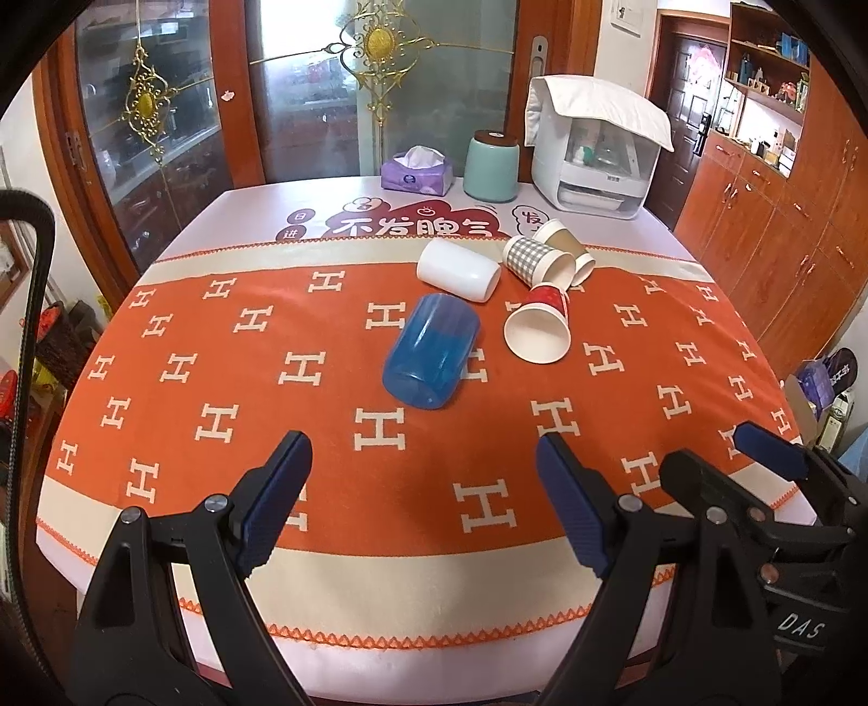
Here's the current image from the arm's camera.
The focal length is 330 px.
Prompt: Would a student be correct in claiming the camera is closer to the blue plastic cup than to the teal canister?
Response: yes

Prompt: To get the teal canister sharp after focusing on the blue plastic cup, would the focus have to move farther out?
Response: yes

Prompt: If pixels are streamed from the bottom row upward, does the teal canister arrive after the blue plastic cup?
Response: yes

